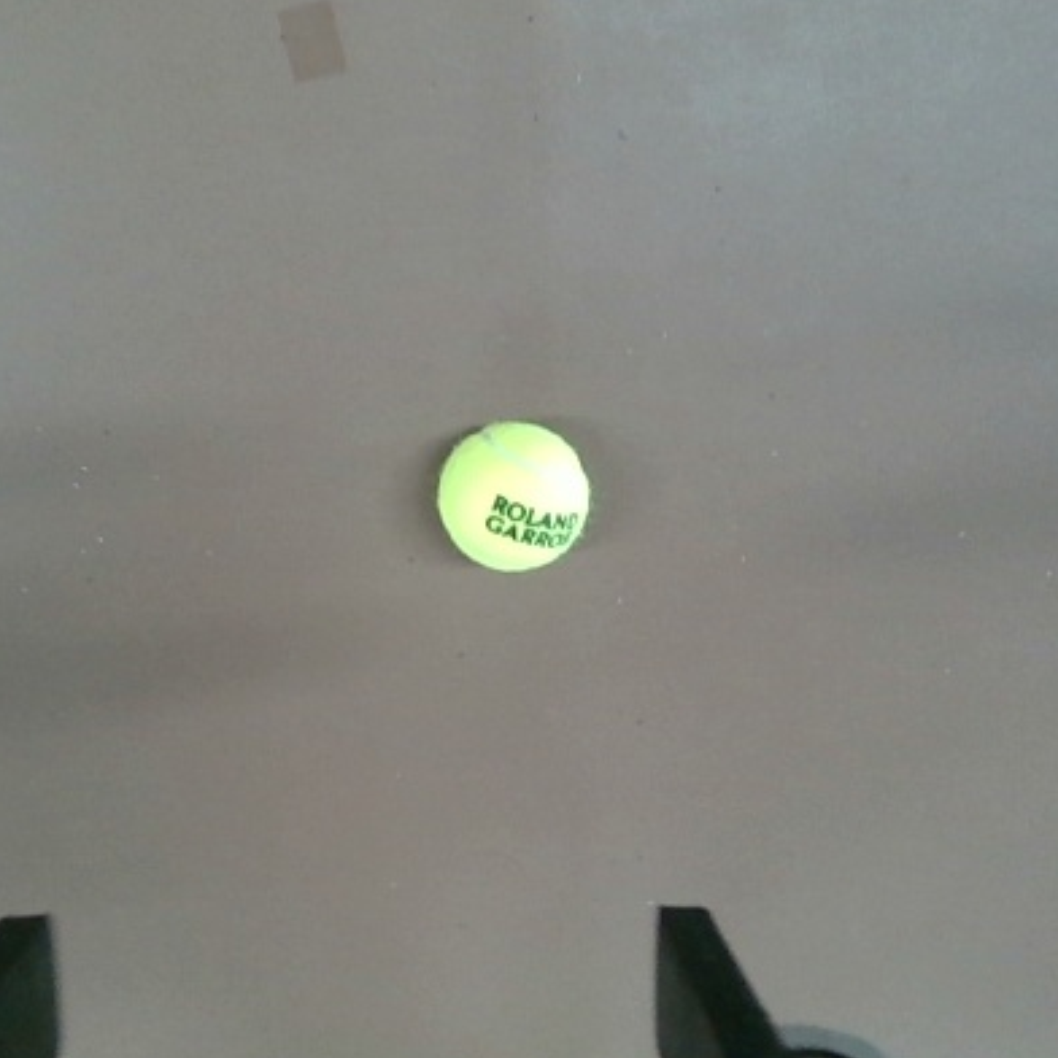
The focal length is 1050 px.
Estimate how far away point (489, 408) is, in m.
0.51
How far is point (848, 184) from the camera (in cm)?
48.2
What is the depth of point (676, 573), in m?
0.53
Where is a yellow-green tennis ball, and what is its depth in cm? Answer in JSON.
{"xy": [511, 489], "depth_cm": 45.2}
